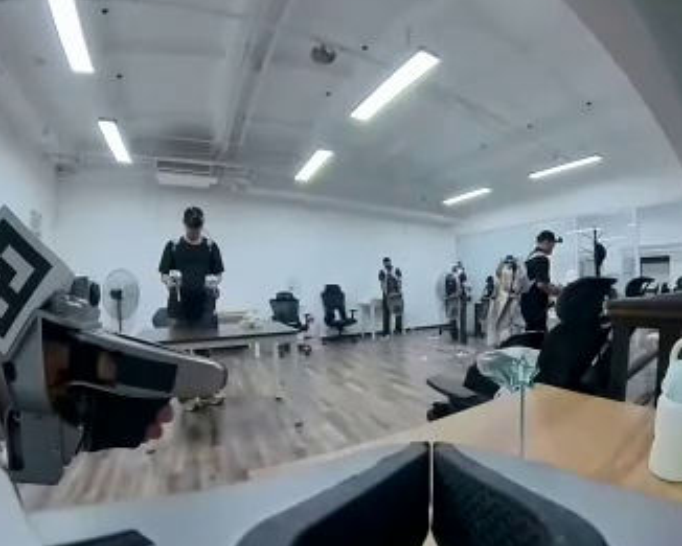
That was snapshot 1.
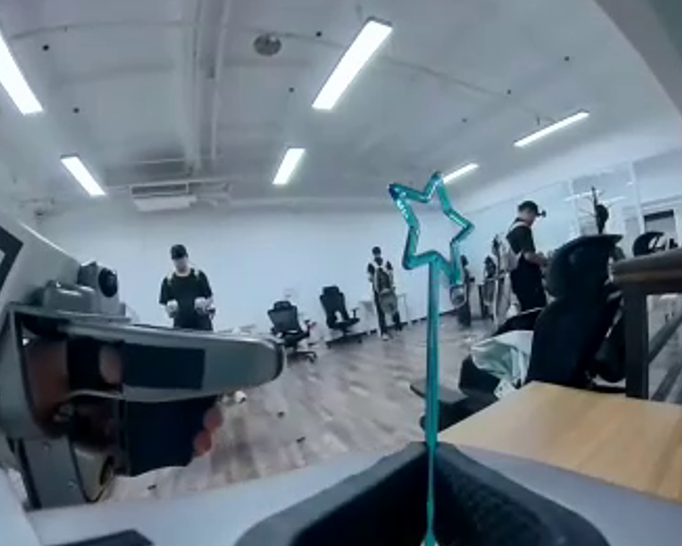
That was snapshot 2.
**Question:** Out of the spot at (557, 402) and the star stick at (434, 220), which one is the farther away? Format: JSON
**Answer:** {"value": "star stick at (434, 220)"}

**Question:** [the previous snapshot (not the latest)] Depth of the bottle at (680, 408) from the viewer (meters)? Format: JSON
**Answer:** {"value_m": 0.25}

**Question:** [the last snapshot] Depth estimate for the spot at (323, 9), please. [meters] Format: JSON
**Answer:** {"value_m": 2.57}

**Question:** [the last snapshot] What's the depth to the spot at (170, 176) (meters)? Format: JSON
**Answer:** {"value_m": 4.83}

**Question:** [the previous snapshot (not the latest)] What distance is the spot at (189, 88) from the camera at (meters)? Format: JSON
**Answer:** {"value_m": 3.61}

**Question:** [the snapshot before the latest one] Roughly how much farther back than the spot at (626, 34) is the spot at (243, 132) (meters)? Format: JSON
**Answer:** {"value_m": 3.75}

